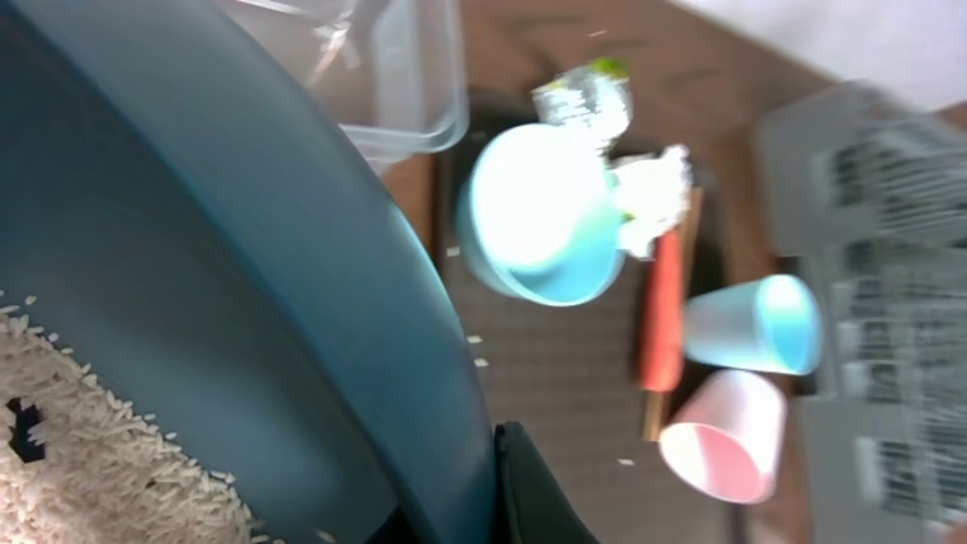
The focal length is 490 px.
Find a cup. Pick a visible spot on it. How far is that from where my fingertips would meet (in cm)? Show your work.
Where the fingertips would meet: at (482, 446), depth ≈ 9.5 cm
Cup: at (716, 414), depth ≈ 37.0 cm
Ahead = object depth − fingertip depth = 37.0 − 9.5 = 27.5 cm
Right of the fingertips ≈ 17.5 cm
Down from the fingertips ≈ 7.4 cm
Straight-line distance = √(ahead² + right² + down²) = √(27.5² + 17.5² + 7.4²) = 33.4 cm
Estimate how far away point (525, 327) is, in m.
0.34
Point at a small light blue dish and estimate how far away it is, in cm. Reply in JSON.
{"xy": [538, 216], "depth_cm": 35.8}
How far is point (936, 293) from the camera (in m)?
0.64
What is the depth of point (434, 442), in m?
0.06
